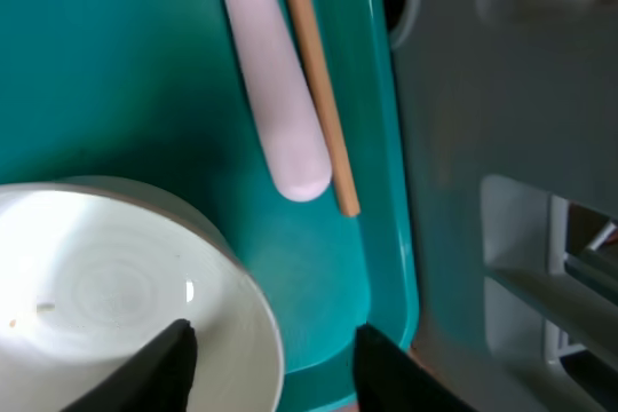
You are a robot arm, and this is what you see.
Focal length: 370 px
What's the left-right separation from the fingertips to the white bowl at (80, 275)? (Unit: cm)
Looks like 7.2 centimetres to the left.
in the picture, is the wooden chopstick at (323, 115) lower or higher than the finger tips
In the picture, the wooden chopstick at (323, 115) appears higher than the finger tips.
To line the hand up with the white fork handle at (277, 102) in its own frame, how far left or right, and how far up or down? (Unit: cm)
Shift 0.1 centimetres to the right and 4.9 centimetres up.
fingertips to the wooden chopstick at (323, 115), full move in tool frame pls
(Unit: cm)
The fingertips will meet the wooden chopstick at (323, 115) after a gripper-frame move of 1.7 centimetres to the right, 4.4 centimetres up and 5.9 centimetres forward.
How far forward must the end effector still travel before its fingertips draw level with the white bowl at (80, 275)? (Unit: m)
Close to 0.041 metres.
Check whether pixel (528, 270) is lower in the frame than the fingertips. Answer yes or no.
No.
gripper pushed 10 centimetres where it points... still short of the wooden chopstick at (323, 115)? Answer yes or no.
no
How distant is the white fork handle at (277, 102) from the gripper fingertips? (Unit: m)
About 0.075 metres.
